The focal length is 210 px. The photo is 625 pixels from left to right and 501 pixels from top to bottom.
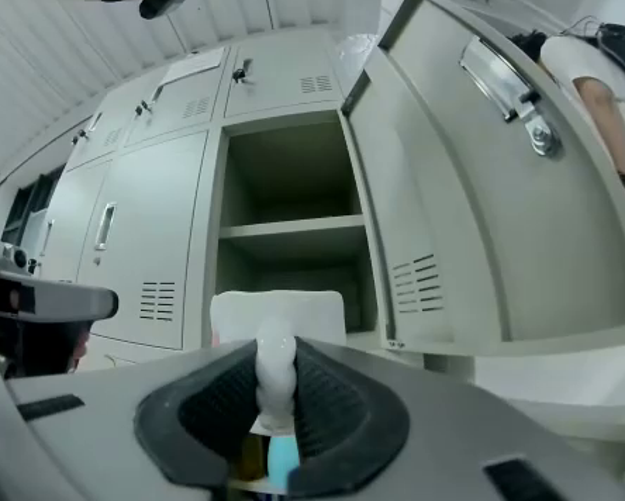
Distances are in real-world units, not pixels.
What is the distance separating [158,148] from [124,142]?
0.15m

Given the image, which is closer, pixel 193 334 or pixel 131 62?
pixel 193 334

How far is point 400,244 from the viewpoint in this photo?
264 mm

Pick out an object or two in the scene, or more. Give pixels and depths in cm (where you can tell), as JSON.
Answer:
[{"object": "handle", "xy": [273, 384], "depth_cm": 10.3}, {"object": "open locker door", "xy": [503, 200]}]

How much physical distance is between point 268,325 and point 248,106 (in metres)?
0.46

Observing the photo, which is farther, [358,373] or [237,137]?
[237,137]

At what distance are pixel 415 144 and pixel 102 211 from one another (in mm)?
587

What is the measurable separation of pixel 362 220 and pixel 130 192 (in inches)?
18.42

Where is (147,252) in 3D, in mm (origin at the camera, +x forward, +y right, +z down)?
(296, -279, 8)

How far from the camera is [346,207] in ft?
2.35

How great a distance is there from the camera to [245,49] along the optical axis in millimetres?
476

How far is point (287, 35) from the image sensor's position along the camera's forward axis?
1.615ft

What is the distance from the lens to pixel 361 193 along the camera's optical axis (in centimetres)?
31.7

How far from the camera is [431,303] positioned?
21.7cm

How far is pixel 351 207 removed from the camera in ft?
2.11

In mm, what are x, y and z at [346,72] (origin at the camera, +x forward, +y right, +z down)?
(411, 97, -418)

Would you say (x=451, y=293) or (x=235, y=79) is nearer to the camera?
(x=451, y=293)

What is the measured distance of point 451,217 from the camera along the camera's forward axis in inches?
7.49
